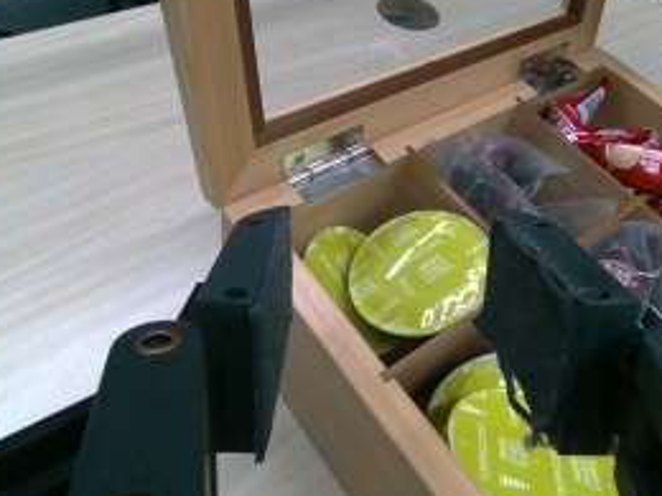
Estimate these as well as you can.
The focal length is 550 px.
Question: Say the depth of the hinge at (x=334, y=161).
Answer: 21.5 cm

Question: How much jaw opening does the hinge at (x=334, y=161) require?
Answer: 1.9 cm

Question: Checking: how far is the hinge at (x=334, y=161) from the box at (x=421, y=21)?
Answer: 27.9 cm

